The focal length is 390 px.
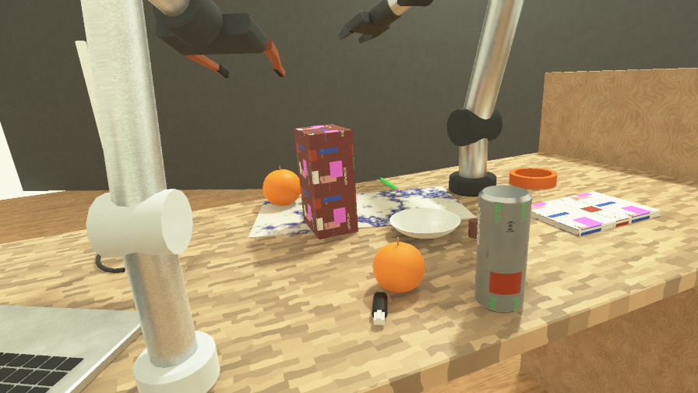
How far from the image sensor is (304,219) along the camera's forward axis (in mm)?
730

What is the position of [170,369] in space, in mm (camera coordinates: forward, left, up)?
(329, 151, -146)

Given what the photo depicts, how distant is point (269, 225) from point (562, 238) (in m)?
0.493

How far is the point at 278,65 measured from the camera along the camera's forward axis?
61.5cm

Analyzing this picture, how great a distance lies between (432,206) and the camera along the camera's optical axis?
0.768 meters

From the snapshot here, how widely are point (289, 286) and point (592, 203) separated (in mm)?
560

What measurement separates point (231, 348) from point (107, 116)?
0.253 m

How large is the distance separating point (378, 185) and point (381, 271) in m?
0.494

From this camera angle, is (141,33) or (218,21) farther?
(218,21)

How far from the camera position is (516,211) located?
0.389 m

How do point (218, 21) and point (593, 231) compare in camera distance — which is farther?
point (593, 231)

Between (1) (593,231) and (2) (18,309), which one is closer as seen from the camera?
(2) (18,309)

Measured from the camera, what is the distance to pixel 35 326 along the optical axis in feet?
1.452

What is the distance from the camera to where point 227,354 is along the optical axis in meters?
0.394

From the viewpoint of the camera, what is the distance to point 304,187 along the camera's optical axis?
26.75 inches

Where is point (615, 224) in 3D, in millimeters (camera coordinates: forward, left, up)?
(621, -426, -44)

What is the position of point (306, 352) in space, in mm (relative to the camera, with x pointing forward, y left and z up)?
(390, 43, -156)

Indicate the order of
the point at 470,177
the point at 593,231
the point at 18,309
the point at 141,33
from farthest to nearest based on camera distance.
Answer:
the point at 470,177, the point at 593,231, the point at 18,309, the point at 141,33

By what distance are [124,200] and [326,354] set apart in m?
0.232

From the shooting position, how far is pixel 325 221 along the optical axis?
64.3 cm

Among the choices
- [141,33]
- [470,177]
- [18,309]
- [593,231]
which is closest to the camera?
[141,33]

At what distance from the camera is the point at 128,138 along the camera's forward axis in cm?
28.4

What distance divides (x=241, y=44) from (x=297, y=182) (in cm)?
33.8
